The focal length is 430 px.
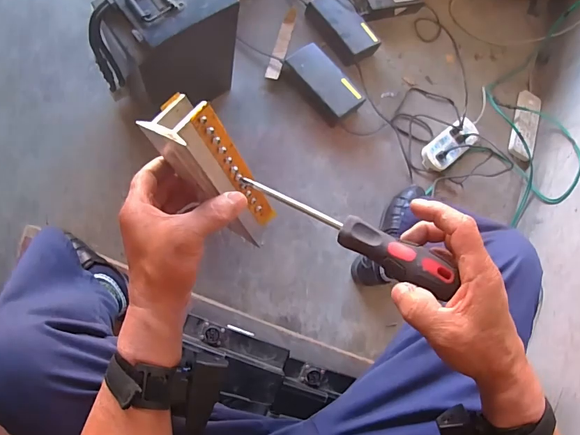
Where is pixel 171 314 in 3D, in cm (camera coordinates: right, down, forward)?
(-9.6, 7.6, 32.8)

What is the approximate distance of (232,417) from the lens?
43.3 centimetres

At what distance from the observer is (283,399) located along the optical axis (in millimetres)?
557

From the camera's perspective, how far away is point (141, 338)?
0.314 m

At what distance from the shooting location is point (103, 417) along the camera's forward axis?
0.978 ft

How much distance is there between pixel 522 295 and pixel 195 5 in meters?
0.672

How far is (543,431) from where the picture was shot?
0.273 meters

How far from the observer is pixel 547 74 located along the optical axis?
43.07 inches

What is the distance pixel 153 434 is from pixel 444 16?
126.9 cm

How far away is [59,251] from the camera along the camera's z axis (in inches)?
21.42

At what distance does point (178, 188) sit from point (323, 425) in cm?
30.6

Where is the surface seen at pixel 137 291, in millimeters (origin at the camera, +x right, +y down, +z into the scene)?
(-124, 56, 327)

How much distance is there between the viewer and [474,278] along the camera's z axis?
0.288 metres

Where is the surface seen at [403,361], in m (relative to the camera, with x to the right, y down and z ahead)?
(0.138, 0.173, 0.486)

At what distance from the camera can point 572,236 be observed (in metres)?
0.813

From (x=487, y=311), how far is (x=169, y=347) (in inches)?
9.77
